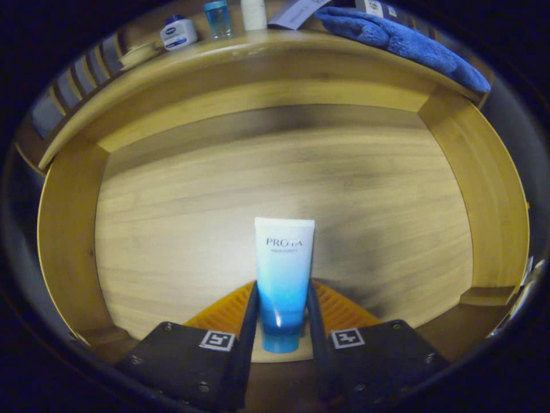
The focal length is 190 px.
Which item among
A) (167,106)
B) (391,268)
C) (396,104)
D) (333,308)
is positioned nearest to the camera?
(333,308)

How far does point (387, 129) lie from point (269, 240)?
213 mm

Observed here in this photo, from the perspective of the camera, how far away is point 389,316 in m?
0.122

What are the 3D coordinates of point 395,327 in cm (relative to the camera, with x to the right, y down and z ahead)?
(5.6, 6.5, 5.5)

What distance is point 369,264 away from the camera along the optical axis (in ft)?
0.461

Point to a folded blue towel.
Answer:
(406, 43)

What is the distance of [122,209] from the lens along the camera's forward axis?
0.170 meters

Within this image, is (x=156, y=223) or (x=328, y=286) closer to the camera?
(x=328, y=286)

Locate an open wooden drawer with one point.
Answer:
(73, 229)

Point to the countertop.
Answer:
(280, 43)

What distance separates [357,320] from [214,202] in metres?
0.155

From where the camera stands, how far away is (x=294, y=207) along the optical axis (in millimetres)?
162

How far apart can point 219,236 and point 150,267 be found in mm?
86

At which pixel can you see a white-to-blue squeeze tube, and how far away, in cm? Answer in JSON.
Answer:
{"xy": [283, 270], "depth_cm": 11.5}

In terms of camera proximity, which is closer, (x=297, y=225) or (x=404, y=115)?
(x=297, y=225)

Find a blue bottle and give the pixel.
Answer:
[216, 18]

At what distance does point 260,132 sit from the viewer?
0.635 ft

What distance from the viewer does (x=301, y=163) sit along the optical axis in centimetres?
17.7

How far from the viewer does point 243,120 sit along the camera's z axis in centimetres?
20.1

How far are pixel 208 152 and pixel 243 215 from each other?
9.2cm

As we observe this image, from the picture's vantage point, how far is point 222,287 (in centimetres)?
14.2

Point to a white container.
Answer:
(254,15)

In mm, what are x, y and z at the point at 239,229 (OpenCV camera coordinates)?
(-31, 22, 158)
